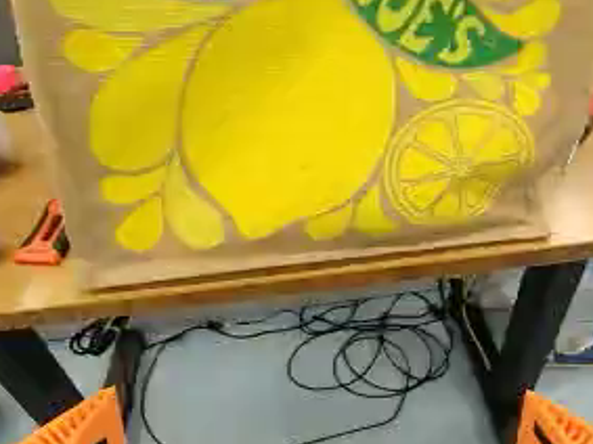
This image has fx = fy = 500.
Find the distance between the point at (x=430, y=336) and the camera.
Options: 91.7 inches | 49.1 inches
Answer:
49.1 inches
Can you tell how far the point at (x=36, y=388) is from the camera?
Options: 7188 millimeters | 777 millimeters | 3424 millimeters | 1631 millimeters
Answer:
777 millimeters
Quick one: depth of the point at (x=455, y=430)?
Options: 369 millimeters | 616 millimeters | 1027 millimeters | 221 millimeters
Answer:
1027 millimeters
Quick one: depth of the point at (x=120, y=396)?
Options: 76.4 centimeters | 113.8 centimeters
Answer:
113.8 centimeters
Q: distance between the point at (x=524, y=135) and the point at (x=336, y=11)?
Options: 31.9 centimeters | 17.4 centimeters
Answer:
17.4 centimeters
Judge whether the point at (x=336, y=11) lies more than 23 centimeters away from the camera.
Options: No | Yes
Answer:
Yes
